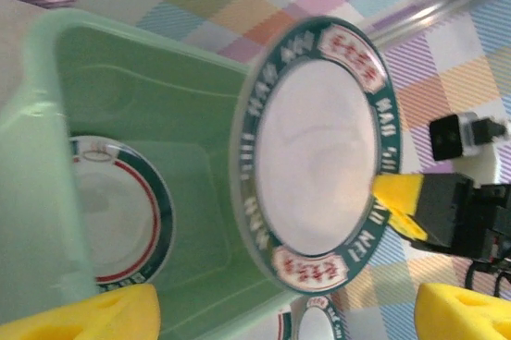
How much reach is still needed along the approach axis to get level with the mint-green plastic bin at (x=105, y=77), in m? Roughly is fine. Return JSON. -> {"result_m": 0.25}
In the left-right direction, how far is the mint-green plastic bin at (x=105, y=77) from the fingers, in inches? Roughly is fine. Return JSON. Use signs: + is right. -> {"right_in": -6}
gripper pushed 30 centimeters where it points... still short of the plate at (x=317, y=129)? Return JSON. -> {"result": false}
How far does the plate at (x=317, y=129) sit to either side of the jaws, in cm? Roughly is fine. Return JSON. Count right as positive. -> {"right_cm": 2}
